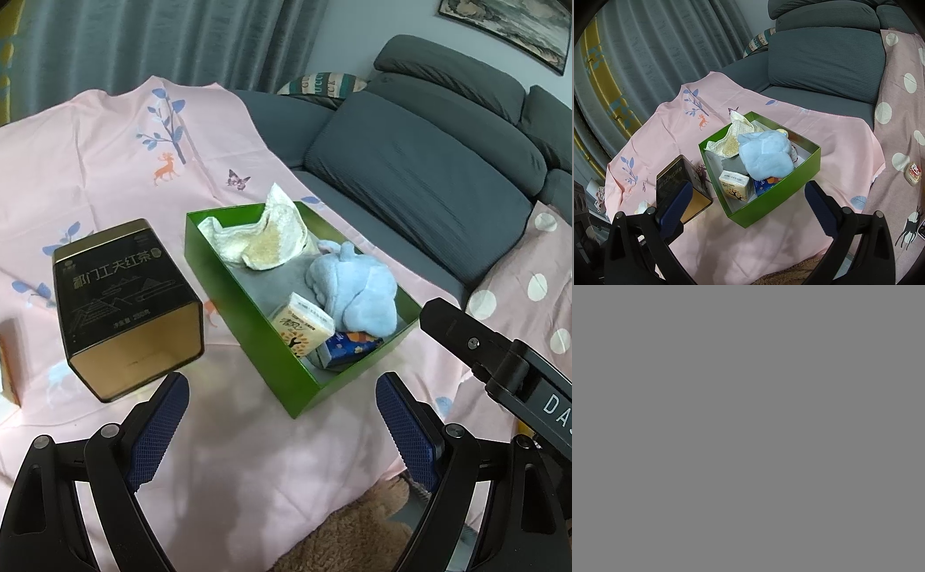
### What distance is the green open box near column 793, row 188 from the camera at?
About 23.0 cm from the camera.

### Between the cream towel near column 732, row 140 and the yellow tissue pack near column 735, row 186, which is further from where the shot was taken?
Farther: the cream towel

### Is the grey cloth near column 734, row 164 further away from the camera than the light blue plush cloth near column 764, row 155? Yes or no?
yes

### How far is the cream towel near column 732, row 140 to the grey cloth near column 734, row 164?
It comes to 6.4 cm.

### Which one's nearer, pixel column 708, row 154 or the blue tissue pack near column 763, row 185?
It's the blue tissue pack near column 763, row 185.

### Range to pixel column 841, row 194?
The depth is 20.4 cm.

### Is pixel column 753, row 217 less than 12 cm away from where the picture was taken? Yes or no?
no

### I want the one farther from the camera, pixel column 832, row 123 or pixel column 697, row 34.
Pixel column 697, row 34 is farther.

